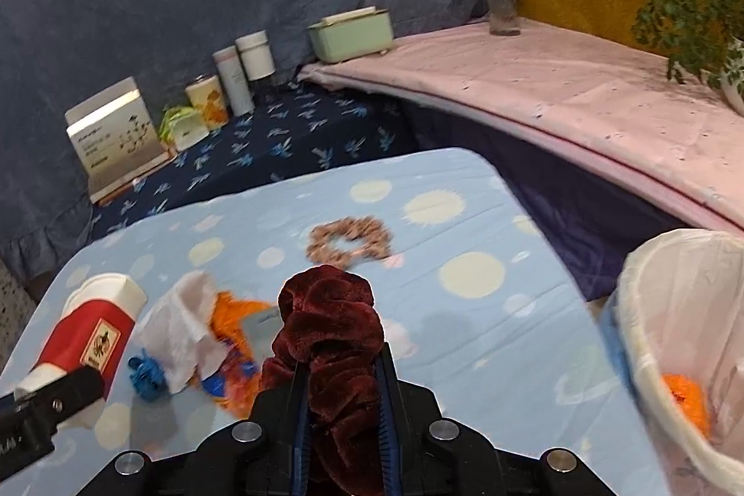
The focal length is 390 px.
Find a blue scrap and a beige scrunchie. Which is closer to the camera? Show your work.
Blue scrap: at (147, 374), depth ≈ 27.2 cm
Beige scrunchie: at (348, 240), depth ≈ 37.4 cm
Compare the depths: 27.2 < 37.4
Answer: blue scrap
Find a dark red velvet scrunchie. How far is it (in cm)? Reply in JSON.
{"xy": [328, 336], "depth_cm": 11.1}
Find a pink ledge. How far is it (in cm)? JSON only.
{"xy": [591, 106], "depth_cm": 43.0}
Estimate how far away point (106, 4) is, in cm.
63.4
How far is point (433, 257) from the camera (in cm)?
32.9
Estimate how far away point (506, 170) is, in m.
0.695
